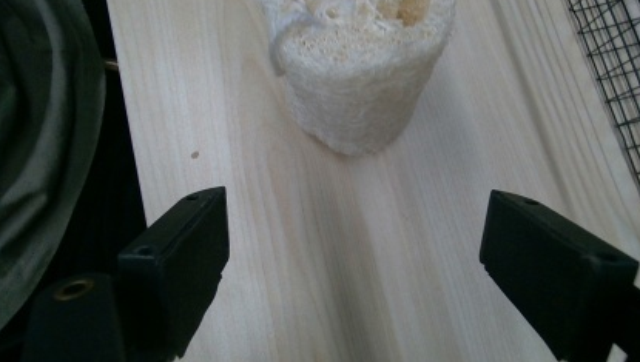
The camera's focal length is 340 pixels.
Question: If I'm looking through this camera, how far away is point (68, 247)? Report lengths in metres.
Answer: about 0.250 metres

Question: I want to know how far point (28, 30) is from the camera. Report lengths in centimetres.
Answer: about 25.4 centimetres

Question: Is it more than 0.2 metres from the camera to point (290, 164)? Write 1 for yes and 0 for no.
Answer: 0

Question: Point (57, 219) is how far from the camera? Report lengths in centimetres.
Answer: about 24.3 centimetres

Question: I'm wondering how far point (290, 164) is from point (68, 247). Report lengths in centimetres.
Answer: about 19.8 centimetres

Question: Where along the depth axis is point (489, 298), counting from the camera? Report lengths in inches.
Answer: about 6.4 inches

